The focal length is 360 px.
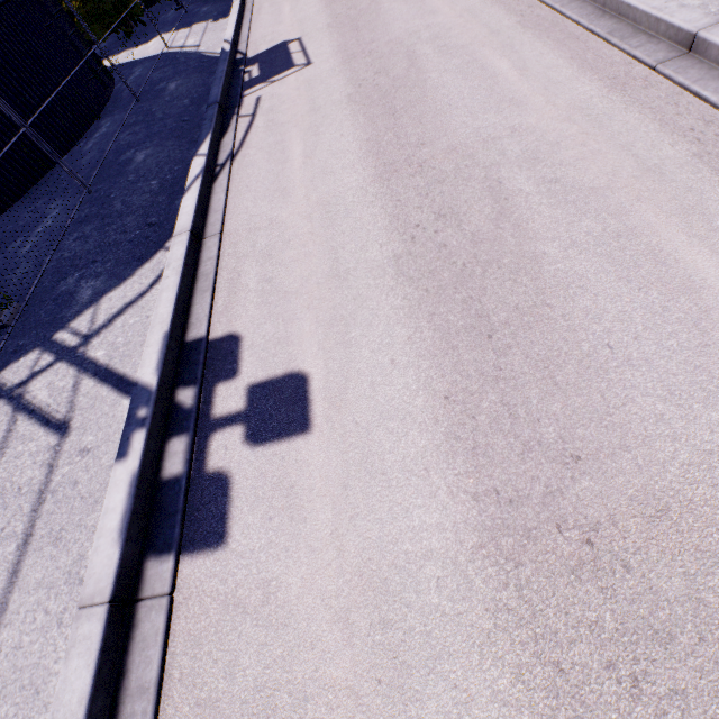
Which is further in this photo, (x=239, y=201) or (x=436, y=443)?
(x=239, y=201)

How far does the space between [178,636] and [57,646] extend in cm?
152

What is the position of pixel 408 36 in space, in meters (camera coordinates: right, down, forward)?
(1.07, -7.10, 7.91)

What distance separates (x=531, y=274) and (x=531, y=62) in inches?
180

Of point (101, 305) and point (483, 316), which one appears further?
point (101, 305)

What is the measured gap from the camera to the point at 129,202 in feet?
25.4

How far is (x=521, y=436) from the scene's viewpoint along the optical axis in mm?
2924

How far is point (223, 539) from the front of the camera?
3234 millimetres

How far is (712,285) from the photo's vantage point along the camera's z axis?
3.09 metres

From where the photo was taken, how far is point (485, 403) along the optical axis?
3152 mm

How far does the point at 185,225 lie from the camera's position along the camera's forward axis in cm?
589

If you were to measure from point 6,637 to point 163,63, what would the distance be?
679 inches

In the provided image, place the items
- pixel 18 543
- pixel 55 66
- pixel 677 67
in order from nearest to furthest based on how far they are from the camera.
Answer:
pixel 18 543, pixel 677 67, pixel 55 66

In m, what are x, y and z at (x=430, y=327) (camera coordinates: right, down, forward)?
(0.74, -0.33, 3.74)

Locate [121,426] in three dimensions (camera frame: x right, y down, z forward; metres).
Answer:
(-3.07, 0.86, 4.64)

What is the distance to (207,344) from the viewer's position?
4.63m

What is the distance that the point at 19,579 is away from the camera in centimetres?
391

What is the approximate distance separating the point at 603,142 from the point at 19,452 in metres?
8.45

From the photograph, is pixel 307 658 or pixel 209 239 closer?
pixel 307 658

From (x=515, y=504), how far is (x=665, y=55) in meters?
6.24

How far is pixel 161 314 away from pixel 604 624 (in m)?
5.40

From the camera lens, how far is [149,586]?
314 centimetres

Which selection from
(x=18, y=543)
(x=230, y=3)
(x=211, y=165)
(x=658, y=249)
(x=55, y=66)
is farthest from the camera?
(x=230, y=3)
